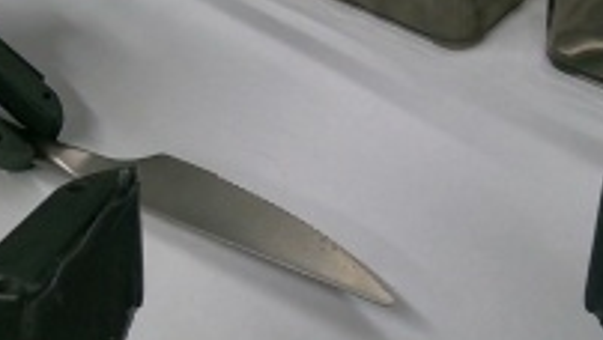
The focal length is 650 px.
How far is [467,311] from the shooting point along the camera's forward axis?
0.527 ft

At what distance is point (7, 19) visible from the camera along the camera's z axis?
31.3 cm

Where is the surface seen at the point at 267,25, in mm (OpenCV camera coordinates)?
(-14, -58, 260)

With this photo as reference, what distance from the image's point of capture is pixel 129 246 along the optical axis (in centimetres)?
9.0

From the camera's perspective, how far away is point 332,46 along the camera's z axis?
24.2cm

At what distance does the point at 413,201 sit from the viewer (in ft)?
0.611

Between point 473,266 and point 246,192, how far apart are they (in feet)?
0.231

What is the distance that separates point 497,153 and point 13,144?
6.18 inches

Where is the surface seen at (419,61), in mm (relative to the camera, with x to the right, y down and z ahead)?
(41, -38, 227)

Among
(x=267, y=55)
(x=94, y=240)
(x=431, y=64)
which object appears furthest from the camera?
(x=267, y=55)

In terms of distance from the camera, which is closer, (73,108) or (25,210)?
(25,210)

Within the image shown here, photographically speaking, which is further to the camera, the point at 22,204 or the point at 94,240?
the point at 22,204

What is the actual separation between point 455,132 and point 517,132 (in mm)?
19

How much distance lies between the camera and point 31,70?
9.13 inches

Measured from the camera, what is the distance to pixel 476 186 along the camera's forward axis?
18.6 cm

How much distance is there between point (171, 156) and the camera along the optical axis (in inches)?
8.50

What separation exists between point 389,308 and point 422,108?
7.3 cm
